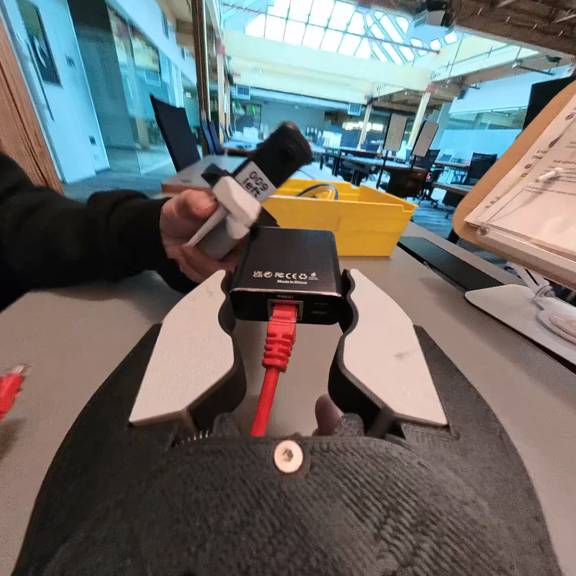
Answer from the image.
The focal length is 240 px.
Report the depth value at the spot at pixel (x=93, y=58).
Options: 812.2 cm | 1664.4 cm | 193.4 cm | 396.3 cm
396.3 cm
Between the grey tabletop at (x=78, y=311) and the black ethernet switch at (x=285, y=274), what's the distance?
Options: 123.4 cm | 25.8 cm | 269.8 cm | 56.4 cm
25.8 cm
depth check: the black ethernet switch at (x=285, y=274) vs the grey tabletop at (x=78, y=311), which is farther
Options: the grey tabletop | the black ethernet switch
the grey tabletop
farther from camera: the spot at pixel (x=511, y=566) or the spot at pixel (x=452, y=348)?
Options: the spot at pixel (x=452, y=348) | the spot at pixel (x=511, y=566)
the spot at pixel (x=452, y=348)
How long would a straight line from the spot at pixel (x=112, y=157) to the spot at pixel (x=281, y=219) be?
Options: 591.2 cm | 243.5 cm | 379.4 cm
591.2 cm
